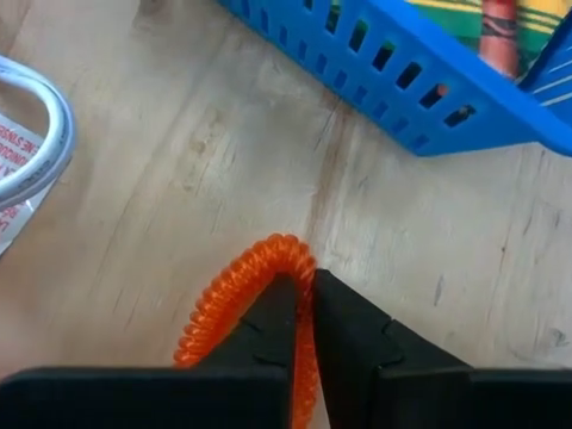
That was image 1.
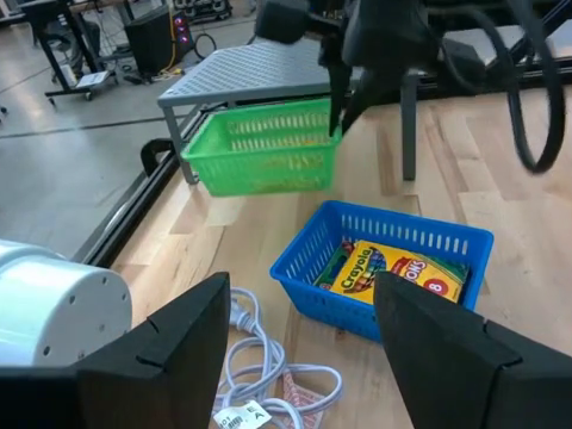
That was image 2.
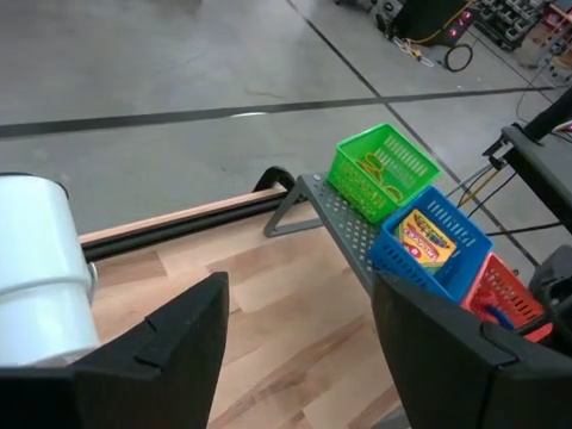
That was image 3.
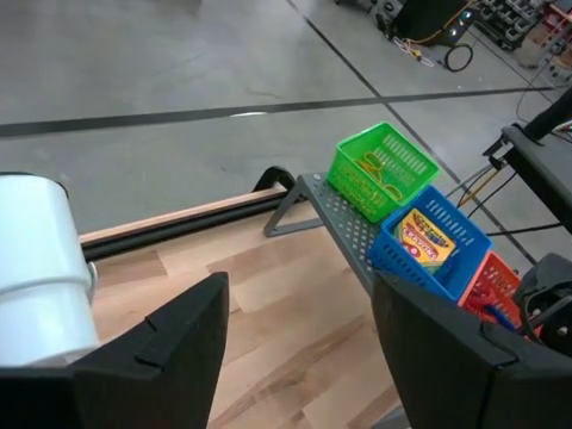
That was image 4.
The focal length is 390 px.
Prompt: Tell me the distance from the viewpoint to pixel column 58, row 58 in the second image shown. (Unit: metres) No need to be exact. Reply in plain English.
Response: The depth is 4.43m.

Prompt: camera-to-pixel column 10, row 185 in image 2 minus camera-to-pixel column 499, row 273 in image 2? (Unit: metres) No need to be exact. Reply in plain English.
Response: Around 2.45m, I think.

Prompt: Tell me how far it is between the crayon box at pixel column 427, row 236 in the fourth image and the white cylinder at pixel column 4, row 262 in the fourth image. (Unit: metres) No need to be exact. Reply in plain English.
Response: Close to 0.44m.

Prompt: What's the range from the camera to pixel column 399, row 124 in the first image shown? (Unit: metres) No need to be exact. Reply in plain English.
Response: Roughly 0.11m.

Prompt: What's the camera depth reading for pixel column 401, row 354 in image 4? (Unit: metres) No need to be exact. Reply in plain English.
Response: Roughly 0.09m from the viewpoint.

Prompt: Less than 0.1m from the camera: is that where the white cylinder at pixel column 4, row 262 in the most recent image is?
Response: No

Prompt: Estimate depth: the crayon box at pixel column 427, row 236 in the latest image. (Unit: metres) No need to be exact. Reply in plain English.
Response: About 0.49m from the camera.

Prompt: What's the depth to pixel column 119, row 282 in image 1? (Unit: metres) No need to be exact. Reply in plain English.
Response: About 0.11m from the camera.

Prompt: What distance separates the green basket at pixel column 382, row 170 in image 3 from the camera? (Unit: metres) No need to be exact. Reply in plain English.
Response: Depth: 0.59m.

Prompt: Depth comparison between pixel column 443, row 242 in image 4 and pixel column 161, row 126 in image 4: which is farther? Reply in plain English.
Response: Pixel column 161, row 126 in image 4 is deeper.

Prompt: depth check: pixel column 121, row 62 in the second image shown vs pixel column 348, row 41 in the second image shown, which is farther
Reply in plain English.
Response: It's pixel column 121, row 62 in the second image shown.

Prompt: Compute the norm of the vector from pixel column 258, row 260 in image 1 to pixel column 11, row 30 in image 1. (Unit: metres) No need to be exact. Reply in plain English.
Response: 0.11m or so.

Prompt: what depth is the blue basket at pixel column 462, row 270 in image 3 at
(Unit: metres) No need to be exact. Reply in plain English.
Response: Close to 0.51m.

